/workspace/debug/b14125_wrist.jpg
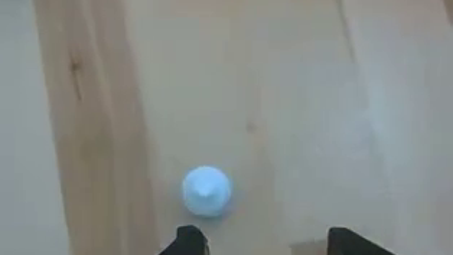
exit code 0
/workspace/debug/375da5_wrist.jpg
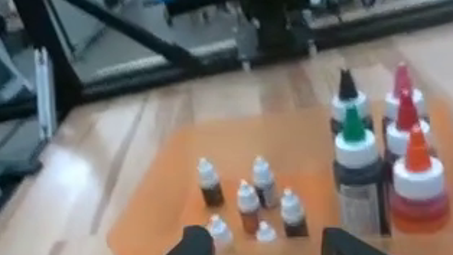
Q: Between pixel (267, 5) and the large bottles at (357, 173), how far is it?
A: 485 millimetres.
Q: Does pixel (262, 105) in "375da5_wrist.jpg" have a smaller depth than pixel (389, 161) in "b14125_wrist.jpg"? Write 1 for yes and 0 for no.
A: 0
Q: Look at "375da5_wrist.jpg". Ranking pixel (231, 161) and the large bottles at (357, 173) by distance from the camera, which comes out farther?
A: Pixel (231, 161).
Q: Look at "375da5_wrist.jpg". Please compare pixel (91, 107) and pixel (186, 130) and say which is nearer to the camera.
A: Pixel (186, 130).
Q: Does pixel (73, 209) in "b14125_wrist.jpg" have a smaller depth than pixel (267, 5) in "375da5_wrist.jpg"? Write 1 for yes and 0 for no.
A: 1
